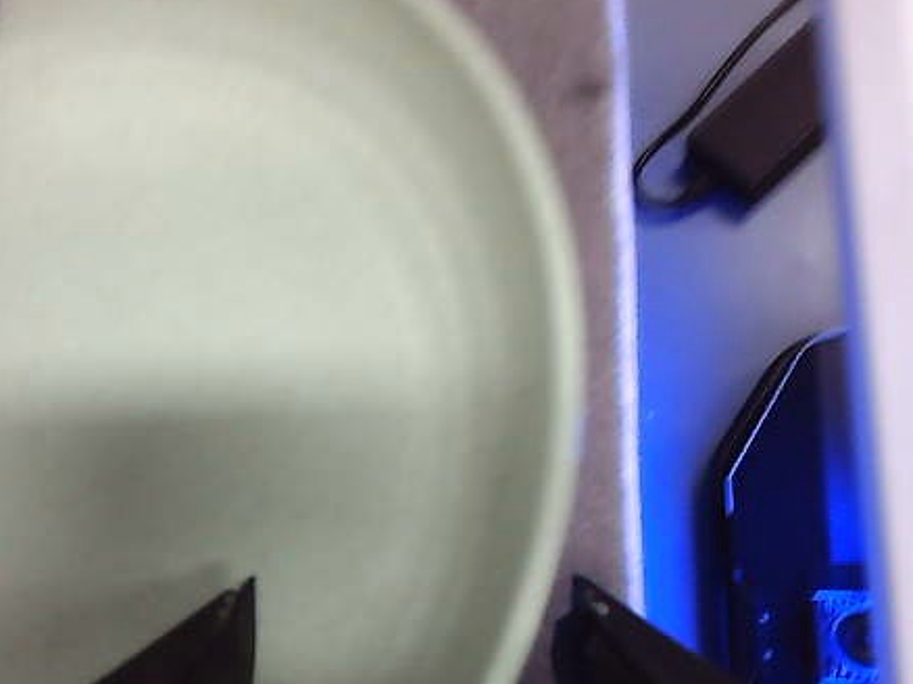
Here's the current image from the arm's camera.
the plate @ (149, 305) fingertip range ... 11.6cm.
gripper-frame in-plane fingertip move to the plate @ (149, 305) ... Left: 5.8cm, up: 2.2cm.
